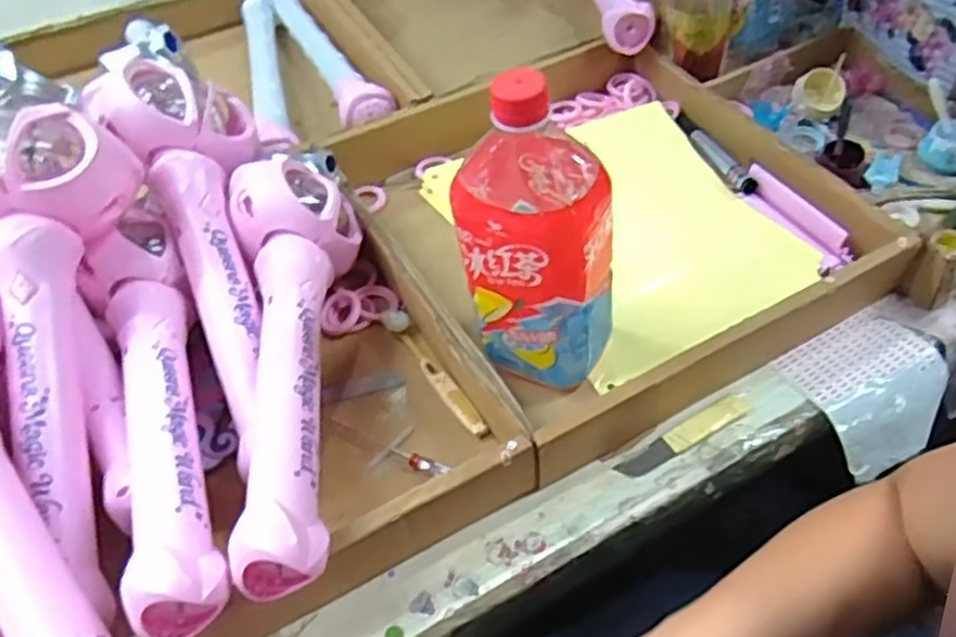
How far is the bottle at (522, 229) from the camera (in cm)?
47.7
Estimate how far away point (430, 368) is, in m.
0.544
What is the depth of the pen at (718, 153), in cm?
68.1
